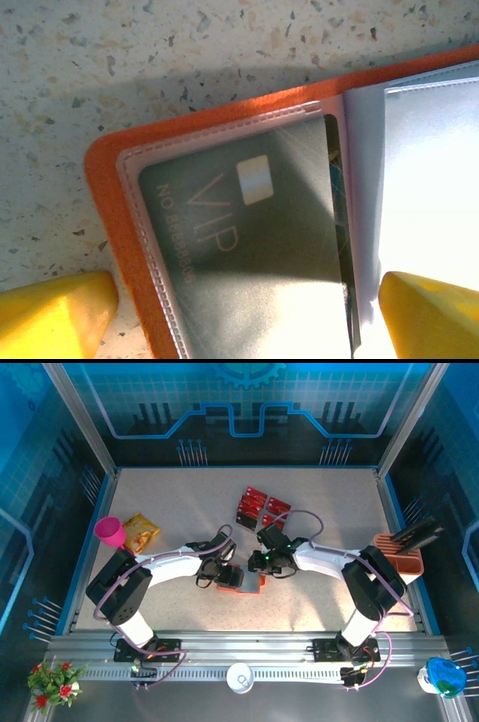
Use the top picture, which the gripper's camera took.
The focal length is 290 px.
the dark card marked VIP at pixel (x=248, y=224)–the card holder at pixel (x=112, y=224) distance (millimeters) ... 33
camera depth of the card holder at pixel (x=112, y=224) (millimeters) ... 66
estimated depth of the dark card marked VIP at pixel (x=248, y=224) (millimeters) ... 76
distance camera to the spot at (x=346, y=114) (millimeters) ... 81
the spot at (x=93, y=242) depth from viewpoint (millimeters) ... 88
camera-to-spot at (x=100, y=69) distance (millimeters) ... 77
